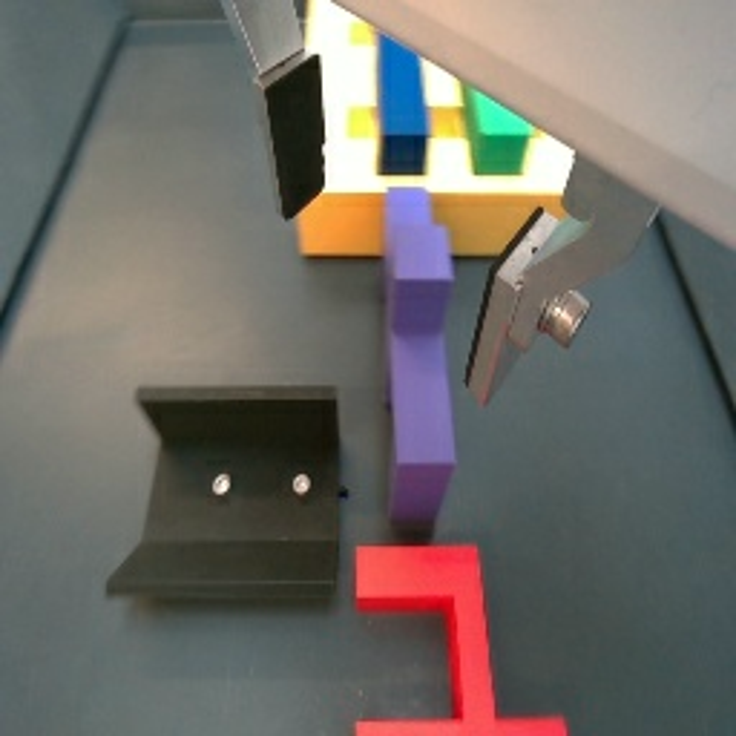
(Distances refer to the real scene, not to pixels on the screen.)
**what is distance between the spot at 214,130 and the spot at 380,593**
Estimated: 37.0 cm.

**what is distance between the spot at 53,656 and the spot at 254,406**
Estimated: 15.2 cm.

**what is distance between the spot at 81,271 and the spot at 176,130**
Estimated: 14.7 cm.

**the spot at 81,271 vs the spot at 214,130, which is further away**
Probably the spot at 214,130.

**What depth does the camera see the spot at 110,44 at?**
The spot at 110,44 sits about 48.9 cm away.

